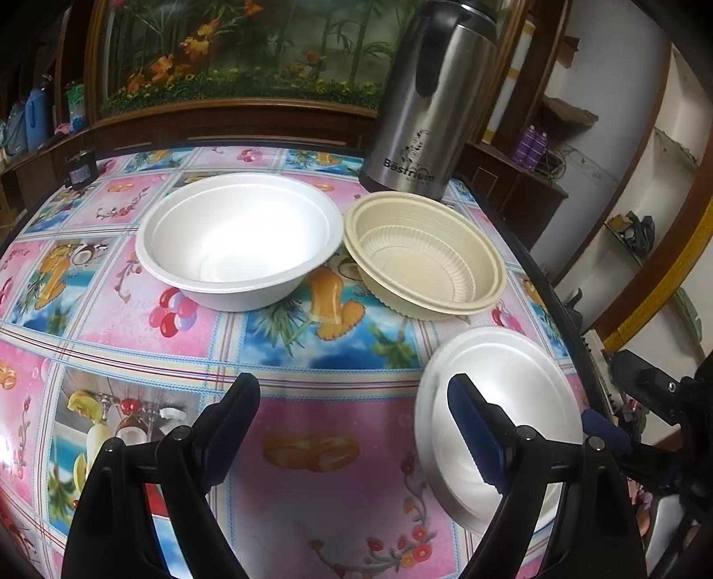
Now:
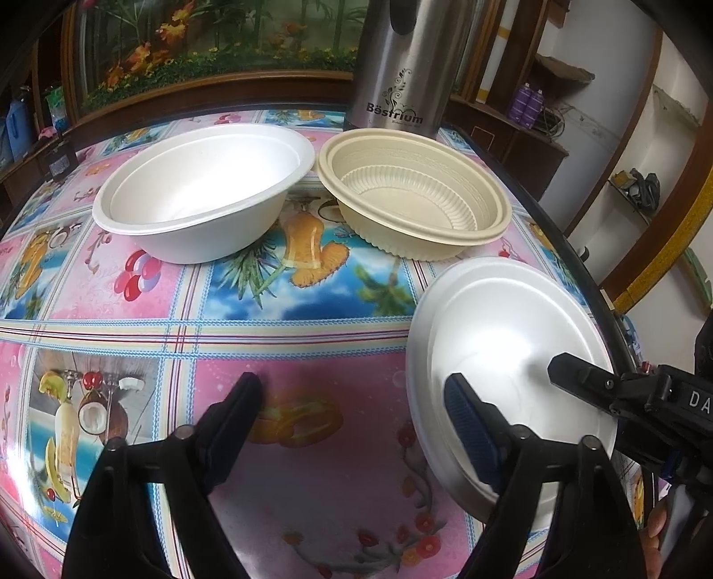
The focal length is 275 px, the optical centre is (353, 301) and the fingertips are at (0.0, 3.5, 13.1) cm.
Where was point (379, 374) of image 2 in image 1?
[388, 416]
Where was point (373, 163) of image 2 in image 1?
[388, 224]
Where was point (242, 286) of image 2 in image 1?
[274, 335]
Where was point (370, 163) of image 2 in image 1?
[386, 223]
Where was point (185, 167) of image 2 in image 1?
[218, 210]
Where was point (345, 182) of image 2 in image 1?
[363, 244]
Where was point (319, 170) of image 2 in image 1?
[345, 238]
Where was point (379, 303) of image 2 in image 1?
[389, 357]
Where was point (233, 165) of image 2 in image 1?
[263, 216]
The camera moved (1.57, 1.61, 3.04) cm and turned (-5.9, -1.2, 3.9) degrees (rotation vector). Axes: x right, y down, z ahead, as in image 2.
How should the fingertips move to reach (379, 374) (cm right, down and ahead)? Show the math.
In image 1: (388, 416)
Lens distortion: too large to triangulate
Depth by eye ≈ 12.8 cm
Right of the camera = (x - centre x) * depth / focal length = (379 - 353) * 12.8 / 275 = 1.2 cm
Down from the camera = (y - centre y) * depth / focal length = (374 - 301) * 12.8 / 275 = 3.4 cm
Offset = (right, down, depth) - fingertips = (1.2, 3.4, 12.8) - (0.0, 3.5, 13.1) = (1.2, -0.1, -0.3) cm
If I closed now, would that point be between the fingertips? yes
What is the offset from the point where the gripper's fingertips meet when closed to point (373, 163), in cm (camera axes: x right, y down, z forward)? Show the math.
In image 1: (388, 224)
Lens distortion: too large to triangulate
Depth by eye ≈ 21.2 cm
Right of the camera ≈ 1.7 cm
Down from the camera ≈ -11.7 cm
Offset = (right, down, depth) - fingertips = (1.7, -11.7, 21.2) - (0.0, 3.5, 13.1) = (1.7, -15.2, 8.1) cm
If I closed now, would that point be between the fingertips? no
